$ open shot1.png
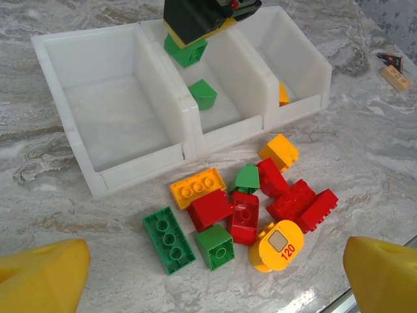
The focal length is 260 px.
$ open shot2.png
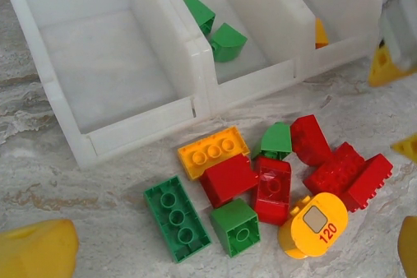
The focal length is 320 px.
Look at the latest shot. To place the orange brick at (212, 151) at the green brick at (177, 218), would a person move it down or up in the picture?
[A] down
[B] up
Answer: A
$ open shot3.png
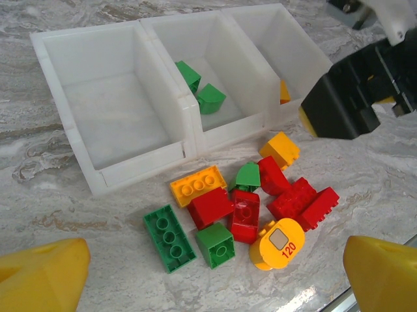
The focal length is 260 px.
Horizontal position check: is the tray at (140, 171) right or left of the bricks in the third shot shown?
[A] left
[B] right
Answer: A
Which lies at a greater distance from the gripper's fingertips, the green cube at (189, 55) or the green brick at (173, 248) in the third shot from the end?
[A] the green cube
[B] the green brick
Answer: A
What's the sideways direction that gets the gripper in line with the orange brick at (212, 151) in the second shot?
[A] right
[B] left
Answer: B
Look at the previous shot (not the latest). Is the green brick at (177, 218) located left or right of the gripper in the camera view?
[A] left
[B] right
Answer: A
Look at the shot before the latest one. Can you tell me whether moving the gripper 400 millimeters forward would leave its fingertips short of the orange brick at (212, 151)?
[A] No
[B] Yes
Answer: A
